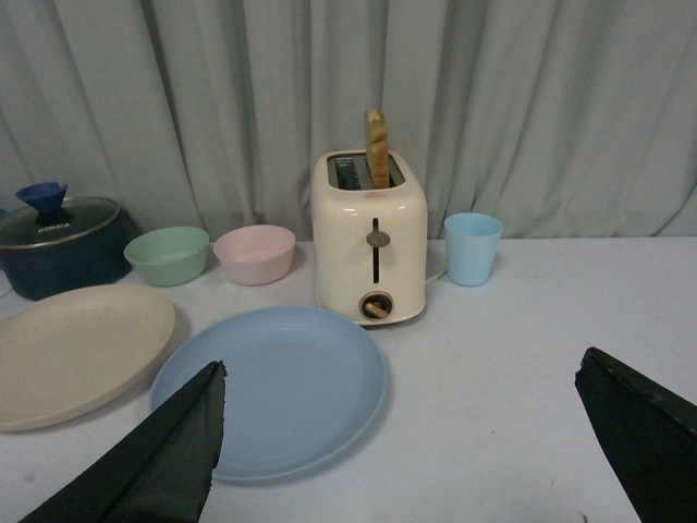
Q: Given the wrist camera frame, should the end effector be moved up or down to point directly at the blue plate at pixel column 306, row 381?
A) down
B) up
A: A
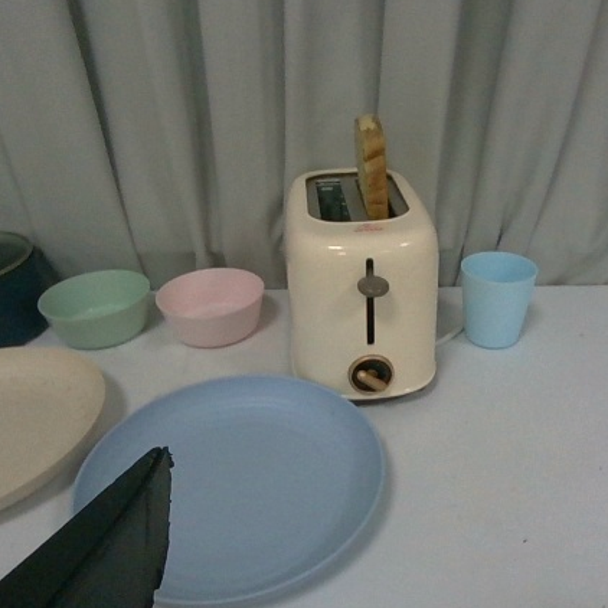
Q: Given the wrist camera frame, should the end effector be moved up or down to point directly at the blue plate at pixel column 278, row 474?
A) down
B) up
A: A
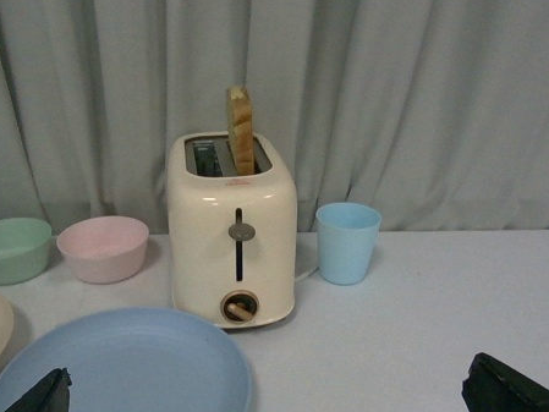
Q: Given the wrist camera frame, should the end effector be moved up or down to point directly at the blue plate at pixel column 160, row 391?
A) up
B) down
A: B
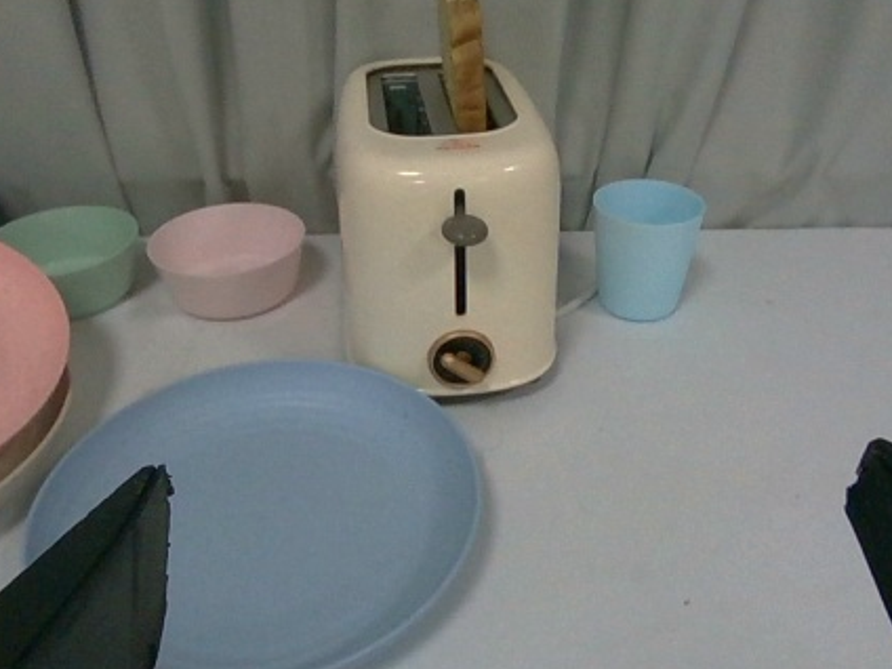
Q: Given the wrist camera frame, should the end effector be moved up or down to point directly at the blue plate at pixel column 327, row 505?
A) up
B) down
A: B
